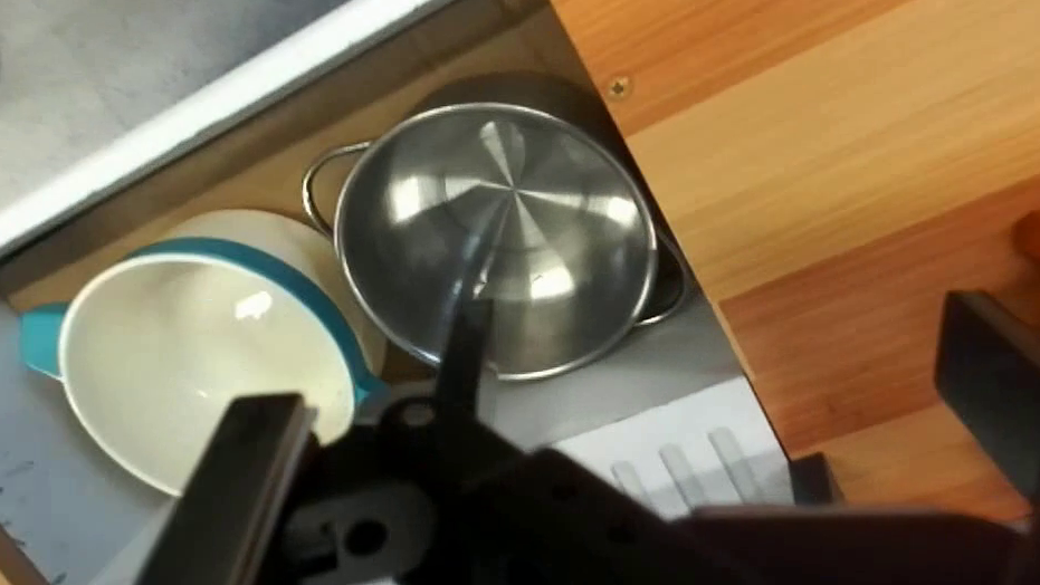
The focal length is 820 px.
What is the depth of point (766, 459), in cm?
27.8
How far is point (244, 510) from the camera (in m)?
0.091
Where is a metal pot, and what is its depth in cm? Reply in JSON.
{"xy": [495, 210], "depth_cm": 32.9}
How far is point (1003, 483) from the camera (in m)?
0.264
